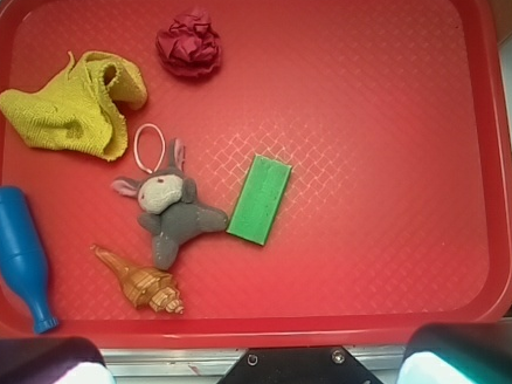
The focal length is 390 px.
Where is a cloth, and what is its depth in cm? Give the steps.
Location: (75, 104)
Endpoints: (62, 150), (78, 60)
Apparent span = √((78 - 62)² + (150 - 60)²) = 91 px
Physical span ≈ 7.0 cm
Depth = focal length × physical span / apparent span = 390 × 7.0 / 91 = 30.0 cm
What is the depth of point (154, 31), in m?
0.312
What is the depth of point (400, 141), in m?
0.292
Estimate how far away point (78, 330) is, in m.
0.282
